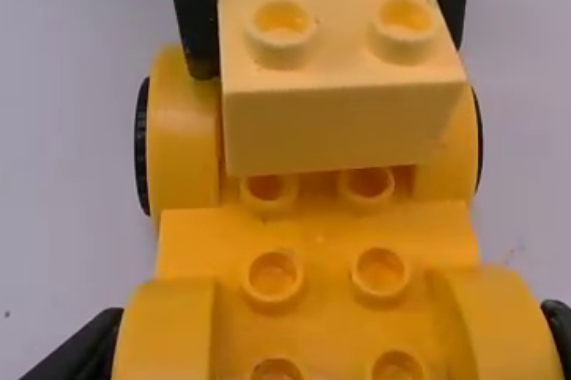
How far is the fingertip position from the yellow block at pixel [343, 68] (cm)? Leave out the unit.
4.3
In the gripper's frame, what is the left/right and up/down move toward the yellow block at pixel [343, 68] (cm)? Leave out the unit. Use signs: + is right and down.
[0.1, -4.2]
